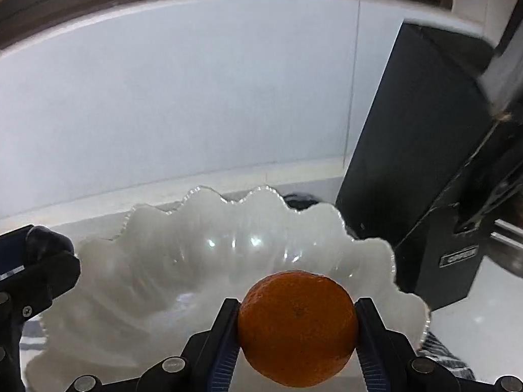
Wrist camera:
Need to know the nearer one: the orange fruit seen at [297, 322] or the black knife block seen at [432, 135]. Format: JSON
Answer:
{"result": "orange fruit"}
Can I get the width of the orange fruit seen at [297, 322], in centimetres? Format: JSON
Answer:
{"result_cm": 4.2}
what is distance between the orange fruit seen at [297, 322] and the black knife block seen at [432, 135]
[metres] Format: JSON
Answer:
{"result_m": 0.143}
